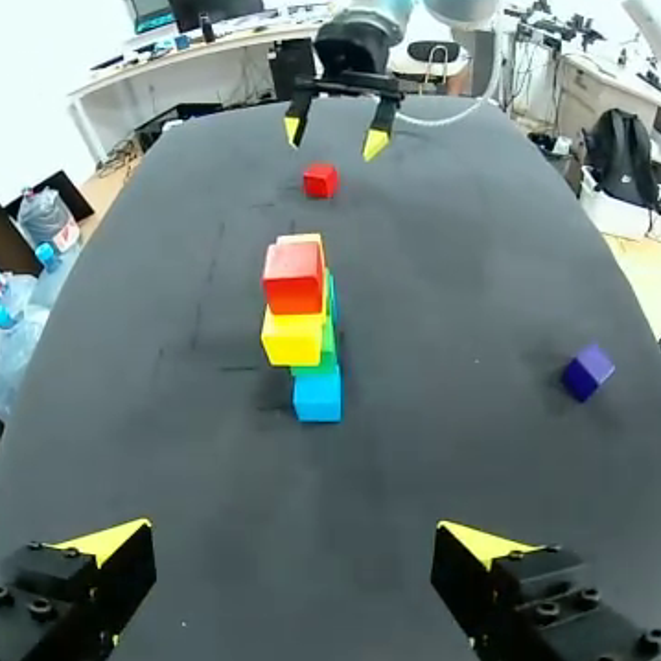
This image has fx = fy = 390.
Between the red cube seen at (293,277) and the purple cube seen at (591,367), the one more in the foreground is the red cube.
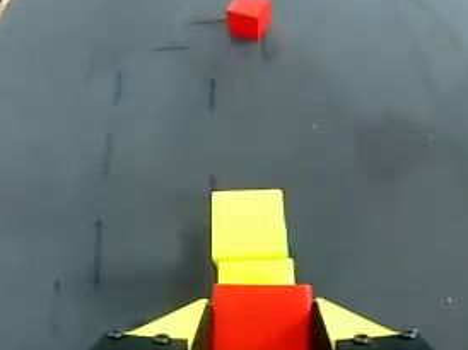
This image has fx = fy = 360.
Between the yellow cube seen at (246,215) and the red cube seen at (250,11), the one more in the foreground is the yellow cube.
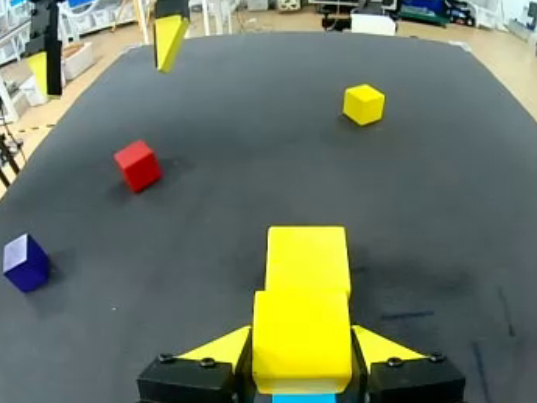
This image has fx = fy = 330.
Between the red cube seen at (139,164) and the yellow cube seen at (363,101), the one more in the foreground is the red cube.
